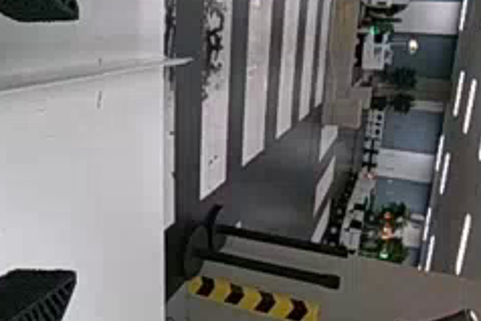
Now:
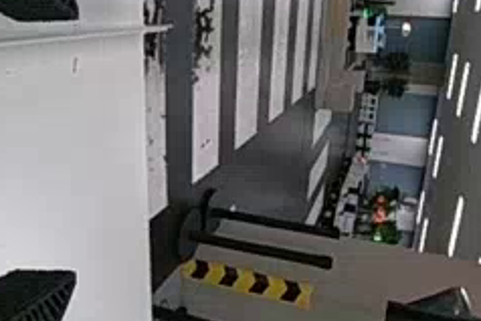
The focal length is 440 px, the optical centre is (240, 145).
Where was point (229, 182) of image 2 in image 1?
[235, 198]
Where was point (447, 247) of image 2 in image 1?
[454, 265]
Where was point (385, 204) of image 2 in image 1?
[391, 221]
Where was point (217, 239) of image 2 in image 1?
[223, 256]
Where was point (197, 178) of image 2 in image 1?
[204, 194]
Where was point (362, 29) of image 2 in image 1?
[369, 45]
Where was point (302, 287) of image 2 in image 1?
[308, 306]
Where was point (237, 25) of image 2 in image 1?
[246, 42]
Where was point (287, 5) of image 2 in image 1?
[296, 21]
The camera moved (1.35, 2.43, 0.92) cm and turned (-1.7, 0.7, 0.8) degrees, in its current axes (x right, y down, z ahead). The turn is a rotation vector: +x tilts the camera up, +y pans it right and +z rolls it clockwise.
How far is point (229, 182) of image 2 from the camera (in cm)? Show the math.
Match in image 1: (235, 198)
Lens distortion: small
With the camera's turn undone = (235, 198) rotated by (1.7, -0.7, -0.8) degrees = (230, 185)
Disparity in y = 185 - 182 = 3 px, too small to triangulate
Estimated depth ~ 334.3 cm
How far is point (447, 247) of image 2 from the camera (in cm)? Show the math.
Match in image 1: (454, 265)
Lens distortion: small
With the camera's turn undone = (454, 265) rotated by (1.7, -0.7, -0.8) degrees = (447, 248)
Disparity in y = 248 - 247 = 1 px, too small to triangulate
Estimated depth ~ 871.6 cm
